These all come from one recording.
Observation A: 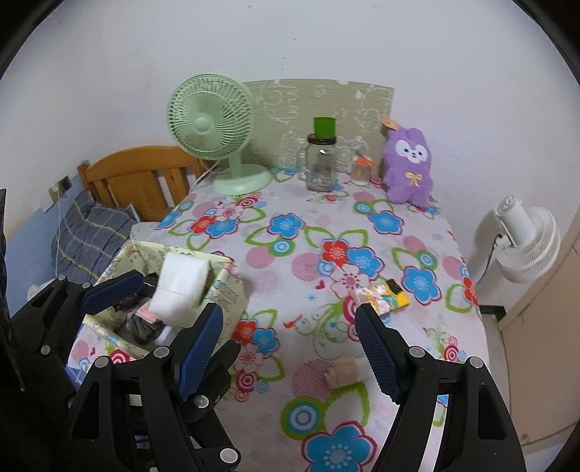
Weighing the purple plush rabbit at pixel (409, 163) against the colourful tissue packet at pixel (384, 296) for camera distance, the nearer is the colourful tissue packet.
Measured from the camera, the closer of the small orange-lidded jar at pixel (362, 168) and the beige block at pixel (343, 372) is the beige block.
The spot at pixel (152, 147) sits 26.5 inches from the camera.
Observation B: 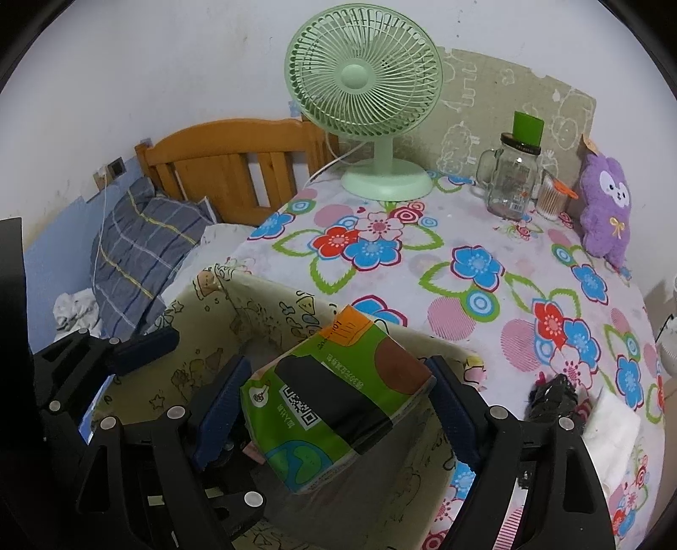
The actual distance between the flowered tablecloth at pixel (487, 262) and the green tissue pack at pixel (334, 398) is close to 11.6 inches.
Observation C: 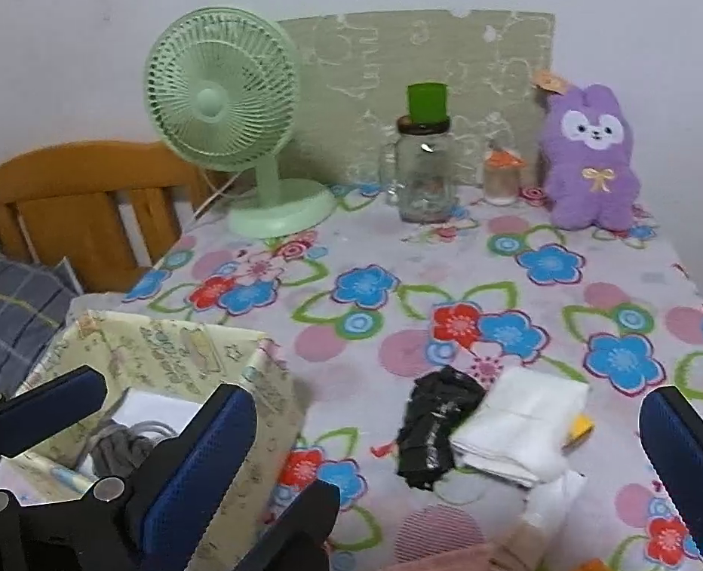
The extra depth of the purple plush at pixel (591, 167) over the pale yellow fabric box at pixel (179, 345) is 7.3 inches.
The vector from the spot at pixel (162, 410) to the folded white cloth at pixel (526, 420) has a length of 12.1 inches.
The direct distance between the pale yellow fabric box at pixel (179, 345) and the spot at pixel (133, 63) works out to 25.8 inches.
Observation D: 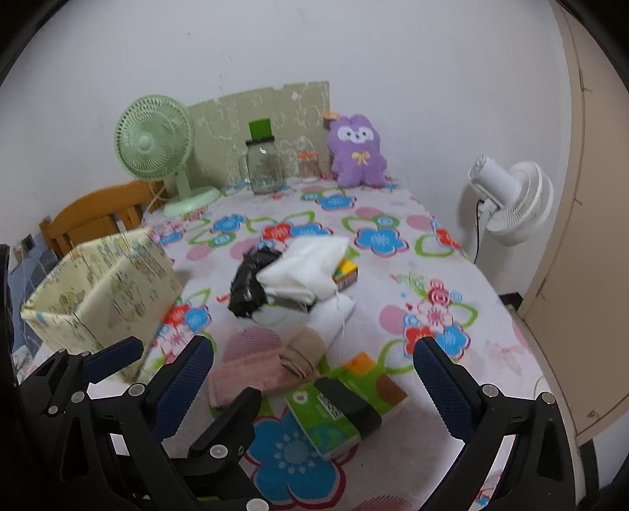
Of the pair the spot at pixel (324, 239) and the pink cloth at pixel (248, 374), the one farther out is the spot at pixel (324, 239).
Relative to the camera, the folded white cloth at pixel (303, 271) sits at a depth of 8.5 inches.
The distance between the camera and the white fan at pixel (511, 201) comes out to 19.6 inches.
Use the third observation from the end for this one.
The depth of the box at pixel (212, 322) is 7.5 inches.
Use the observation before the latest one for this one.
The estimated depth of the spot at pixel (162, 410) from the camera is 15.3 inches.
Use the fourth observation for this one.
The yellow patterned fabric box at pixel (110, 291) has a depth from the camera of 6.5 inches.
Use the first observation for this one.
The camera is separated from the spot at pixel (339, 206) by 20.0 inches.
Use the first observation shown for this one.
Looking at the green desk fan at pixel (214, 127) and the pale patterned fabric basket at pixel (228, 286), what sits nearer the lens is the pale patterned fabric basket.
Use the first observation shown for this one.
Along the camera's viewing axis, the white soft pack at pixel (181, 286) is 9.5 inches out.
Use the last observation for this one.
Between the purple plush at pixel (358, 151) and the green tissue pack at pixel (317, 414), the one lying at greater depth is the purple plush.
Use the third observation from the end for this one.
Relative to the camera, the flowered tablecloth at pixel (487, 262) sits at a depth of 11.8 inches.
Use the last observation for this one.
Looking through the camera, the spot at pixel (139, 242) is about 8.4 inches away.
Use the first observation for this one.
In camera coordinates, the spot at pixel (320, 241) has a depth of 16.5 inches.
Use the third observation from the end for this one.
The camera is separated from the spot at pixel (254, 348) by 9.0 inches.
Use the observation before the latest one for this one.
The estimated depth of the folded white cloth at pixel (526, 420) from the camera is 11.1 inches.
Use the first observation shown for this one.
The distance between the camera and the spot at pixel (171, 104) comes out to 14.8 inches.
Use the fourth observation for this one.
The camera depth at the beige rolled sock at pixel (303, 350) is 7.2 inches.
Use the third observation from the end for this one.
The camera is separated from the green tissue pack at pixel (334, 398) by 3.7 inches.
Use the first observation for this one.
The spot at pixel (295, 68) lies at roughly 18.0 inches from the camera.
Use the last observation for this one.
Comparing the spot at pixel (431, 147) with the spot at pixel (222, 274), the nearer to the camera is the spot at pixel (222, 274).
